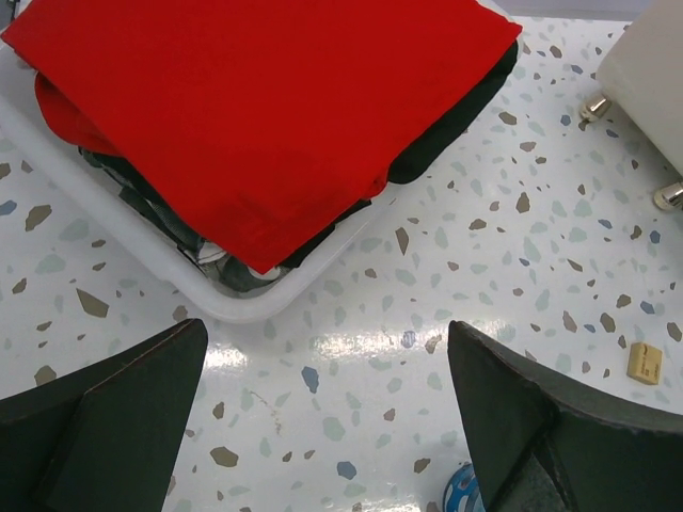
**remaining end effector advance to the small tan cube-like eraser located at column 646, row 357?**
9.8 centimetres.

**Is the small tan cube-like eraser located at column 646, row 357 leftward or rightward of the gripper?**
Right.

